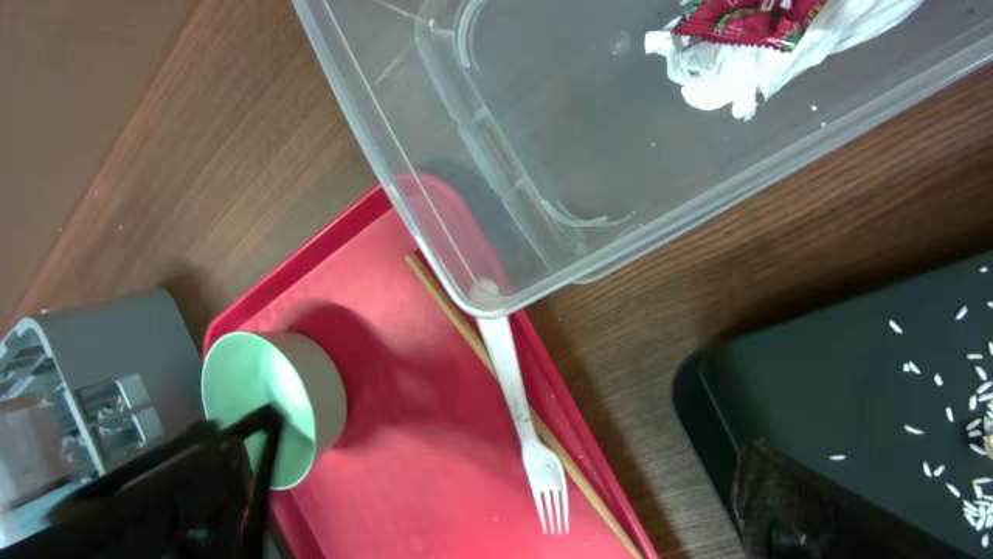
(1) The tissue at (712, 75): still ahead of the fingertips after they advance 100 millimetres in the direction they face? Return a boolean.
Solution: True
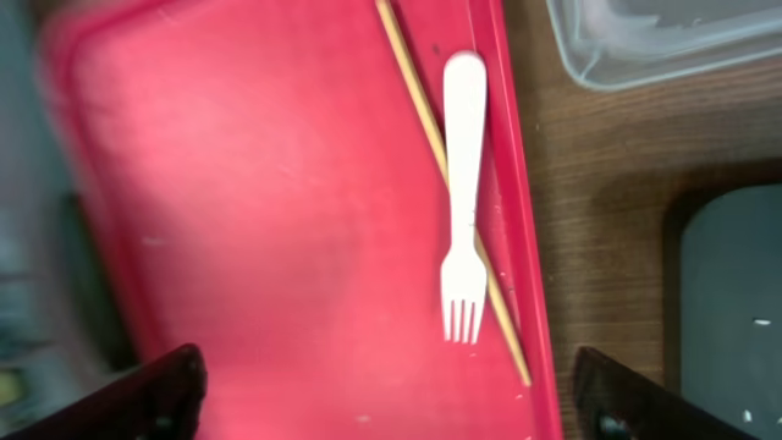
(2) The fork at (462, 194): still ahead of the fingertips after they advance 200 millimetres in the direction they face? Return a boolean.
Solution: False
